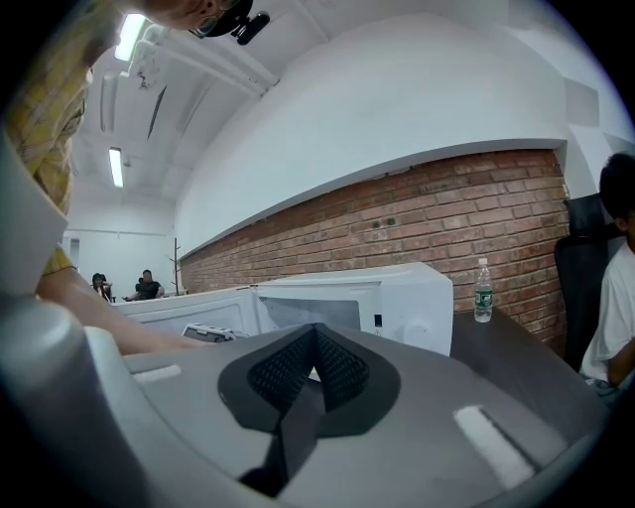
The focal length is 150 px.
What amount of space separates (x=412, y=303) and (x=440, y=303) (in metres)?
0.035

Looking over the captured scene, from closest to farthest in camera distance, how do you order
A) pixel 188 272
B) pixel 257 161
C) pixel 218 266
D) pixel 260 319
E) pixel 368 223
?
pixel 260 319 → pixel 368 223 → pixel 257 161 → pixel 218 266 → pixel 188 272

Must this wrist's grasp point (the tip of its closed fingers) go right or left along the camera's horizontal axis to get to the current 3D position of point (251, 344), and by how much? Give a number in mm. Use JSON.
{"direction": "left", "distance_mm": 31}

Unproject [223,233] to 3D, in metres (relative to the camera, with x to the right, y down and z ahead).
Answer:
(-0.891, -0.171, 1.274)

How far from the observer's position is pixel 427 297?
16.2cm

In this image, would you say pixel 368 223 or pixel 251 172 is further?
pixel 251 172

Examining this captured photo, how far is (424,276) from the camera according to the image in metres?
0.186

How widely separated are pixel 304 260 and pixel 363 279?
2.228 ft

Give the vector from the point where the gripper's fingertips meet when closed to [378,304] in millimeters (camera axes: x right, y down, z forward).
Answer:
(102, 30, 114)

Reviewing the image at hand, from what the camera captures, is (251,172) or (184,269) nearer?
(251,172)

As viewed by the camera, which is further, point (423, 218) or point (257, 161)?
point (257, 161)

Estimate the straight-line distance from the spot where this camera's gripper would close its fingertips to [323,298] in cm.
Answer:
17.5

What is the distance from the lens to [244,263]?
1244 millimetres

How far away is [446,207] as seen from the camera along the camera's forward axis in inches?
20.10

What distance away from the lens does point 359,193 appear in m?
0.714

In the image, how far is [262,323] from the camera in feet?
1.250

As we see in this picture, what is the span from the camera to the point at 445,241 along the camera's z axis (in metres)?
0.518

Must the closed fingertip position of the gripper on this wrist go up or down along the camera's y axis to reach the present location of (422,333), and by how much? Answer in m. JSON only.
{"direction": "down", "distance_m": 0.052}

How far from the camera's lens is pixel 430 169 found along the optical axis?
0.533 m

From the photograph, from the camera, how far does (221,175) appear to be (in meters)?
1.309

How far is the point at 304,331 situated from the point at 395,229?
66.2 centimetres

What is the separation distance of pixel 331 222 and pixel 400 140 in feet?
1.666

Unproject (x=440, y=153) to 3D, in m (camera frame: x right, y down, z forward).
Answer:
(0.494, -0.400, 0.444)

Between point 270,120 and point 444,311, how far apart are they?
1450 mm

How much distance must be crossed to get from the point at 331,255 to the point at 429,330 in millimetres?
657

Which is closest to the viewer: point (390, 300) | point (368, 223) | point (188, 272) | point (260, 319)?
point (390, 300)

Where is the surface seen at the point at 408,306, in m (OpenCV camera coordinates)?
(0.120, 0.072, 0.176)
